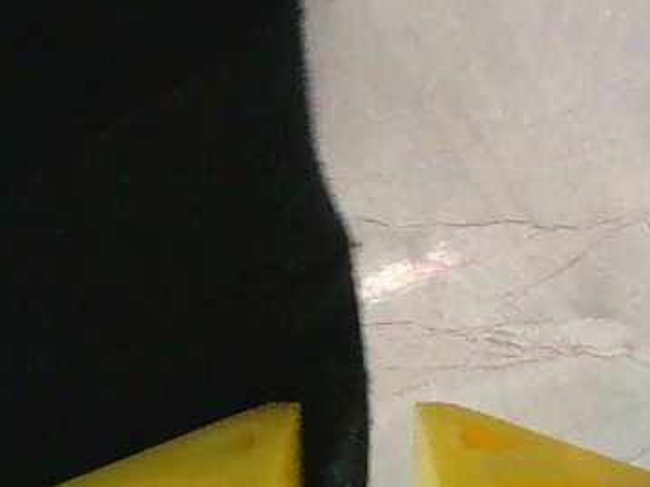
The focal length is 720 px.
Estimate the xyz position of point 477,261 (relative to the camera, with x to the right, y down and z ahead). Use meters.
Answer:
(0.035, 0.004, 0.163)

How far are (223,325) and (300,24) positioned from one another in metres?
0.06

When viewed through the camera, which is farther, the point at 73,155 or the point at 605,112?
the point at 605,112

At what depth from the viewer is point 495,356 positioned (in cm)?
17.2

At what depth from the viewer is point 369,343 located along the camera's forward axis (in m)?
0.16

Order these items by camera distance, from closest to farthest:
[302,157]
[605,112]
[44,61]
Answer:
[44,61] < [302,157] < [605,112]

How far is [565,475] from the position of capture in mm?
72

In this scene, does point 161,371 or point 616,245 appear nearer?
point 161,371

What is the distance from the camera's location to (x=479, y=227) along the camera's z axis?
16.1 centimetres

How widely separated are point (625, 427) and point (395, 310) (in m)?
0.08

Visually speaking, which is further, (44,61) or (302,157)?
(302,157)

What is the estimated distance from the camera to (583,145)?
0.539 feet

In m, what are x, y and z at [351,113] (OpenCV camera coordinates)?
(0.005, -0.026, 0.143)

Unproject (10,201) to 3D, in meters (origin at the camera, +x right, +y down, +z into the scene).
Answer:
(-0.054, -0.007, 0.125)

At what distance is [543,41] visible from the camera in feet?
0.50

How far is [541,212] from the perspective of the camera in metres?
0.17

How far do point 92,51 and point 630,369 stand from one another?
0.15 metres

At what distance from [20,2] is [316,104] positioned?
0.06 m

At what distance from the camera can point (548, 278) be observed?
172 mm

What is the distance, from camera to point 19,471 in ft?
0.43

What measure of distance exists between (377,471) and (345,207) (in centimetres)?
6.4

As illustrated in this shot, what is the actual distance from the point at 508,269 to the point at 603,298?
31 millimetres

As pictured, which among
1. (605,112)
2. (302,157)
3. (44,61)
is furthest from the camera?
(605,112)
